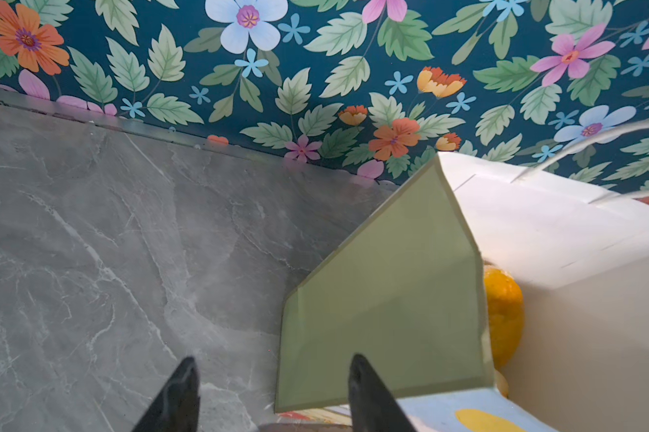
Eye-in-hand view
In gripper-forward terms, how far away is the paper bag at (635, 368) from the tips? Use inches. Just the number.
3.5
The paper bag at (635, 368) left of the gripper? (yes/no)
No.
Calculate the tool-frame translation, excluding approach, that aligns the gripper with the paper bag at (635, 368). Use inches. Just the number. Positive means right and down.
(10.2, 4.9)
